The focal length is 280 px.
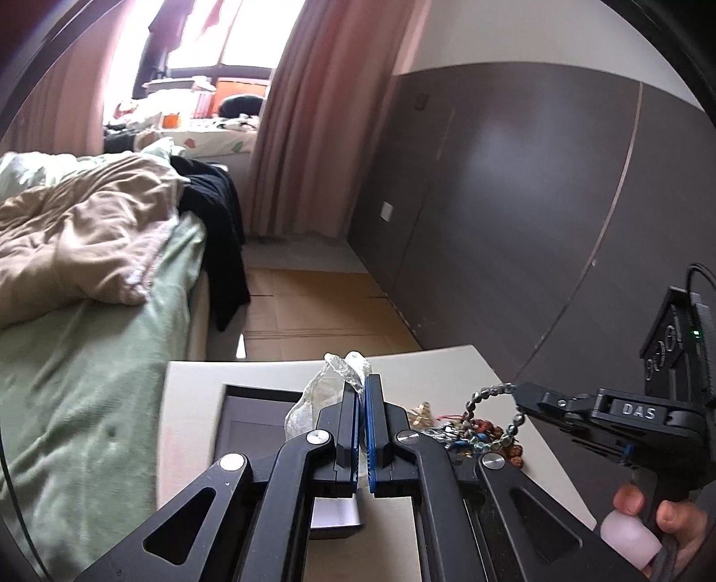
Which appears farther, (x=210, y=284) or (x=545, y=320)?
(x=210, y=284)

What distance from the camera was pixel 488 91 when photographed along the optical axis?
2.166ft

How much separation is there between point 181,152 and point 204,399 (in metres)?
1.288

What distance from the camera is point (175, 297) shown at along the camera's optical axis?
14.18 inches

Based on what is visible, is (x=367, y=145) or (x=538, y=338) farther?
(x=367, y=145)

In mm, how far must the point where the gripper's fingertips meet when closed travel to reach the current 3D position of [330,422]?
43

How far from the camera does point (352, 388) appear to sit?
0.111 meters

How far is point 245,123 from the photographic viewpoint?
1178 mm

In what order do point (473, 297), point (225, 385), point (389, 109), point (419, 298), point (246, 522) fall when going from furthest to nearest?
1. point (389, 109)
2. point (419, 298)
3. point (473, 297)
4. point (225, 385)
5. point (246, 522)

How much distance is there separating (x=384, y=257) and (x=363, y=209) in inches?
16.04

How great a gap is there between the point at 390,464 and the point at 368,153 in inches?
65.05

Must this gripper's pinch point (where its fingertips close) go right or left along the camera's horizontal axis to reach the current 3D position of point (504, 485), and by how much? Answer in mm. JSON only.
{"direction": "right", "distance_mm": 38}

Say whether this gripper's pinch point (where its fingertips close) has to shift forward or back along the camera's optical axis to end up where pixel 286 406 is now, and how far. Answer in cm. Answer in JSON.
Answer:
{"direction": "forward", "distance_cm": 8.7}

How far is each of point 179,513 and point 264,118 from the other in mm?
1511

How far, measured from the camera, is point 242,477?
5.8 centimetres

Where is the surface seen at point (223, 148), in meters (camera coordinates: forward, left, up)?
(1.207, 0.762, 0.909)

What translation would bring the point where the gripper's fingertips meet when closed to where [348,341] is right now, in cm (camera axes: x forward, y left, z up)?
(89.5, 4.4, -7.7)

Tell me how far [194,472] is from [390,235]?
1.268m

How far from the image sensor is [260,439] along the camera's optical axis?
219 mm

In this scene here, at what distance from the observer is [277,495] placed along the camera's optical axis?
5.3 cm

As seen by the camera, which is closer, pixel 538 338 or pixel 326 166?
pixel 538 338

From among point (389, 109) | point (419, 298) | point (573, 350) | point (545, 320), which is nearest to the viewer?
point (573, 350)

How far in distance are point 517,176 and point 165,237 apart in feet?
2.992

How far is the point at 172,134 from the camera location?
102.7 centimetres

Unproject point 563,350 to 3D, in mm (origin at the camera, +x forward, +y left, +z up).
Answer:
(544, -505, -97)

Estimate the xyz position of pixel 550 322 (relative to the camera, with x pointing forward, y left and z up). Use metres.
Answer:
(0.582, -0.487, -0.027)

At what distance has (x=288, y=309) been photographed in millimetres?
1090
